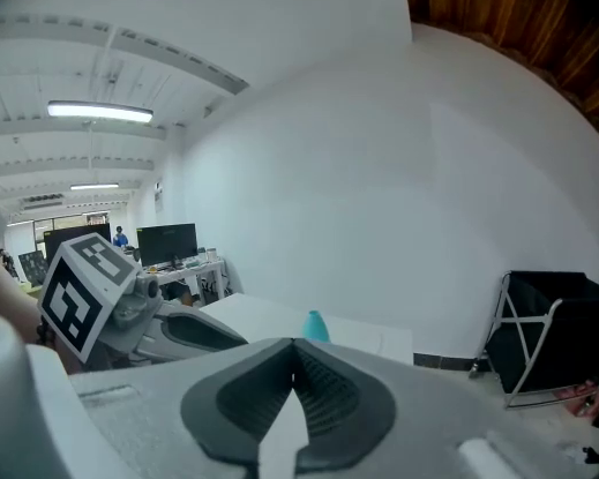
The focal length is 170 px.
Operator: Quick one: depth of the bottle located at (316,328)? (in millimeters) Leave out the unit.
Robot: 339
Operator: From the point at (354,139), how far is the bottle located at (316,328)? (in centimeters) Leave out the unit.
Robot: 125
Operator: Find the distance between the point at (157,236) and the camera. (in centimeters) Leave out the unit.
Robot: 137
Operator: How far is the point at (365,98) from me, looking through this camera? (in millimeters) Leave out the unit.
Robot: 1041
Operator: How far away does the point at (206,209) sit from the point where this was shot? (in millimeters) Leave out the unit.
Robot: 2047
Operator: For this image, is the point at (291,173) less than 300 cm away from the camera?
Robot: yes
